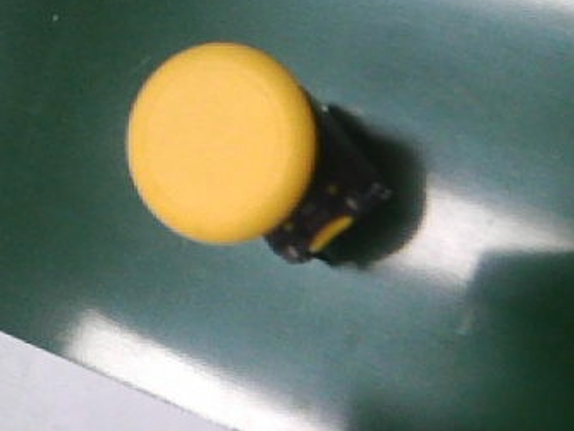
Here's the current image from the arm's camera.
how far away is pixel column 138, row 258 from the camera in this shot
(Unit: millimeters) 247 millimeters
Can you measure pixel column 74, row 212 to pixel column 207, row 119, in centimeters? 10 centimeters
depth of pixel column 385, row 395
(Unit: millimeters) 223 millimeters
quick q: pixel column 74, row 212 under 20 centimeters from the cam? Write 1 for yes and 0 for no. 0
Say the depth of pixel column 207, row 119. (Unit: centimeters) 17 centimeters
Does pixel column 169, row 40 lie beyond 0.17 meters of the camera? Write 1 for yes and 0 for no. 1
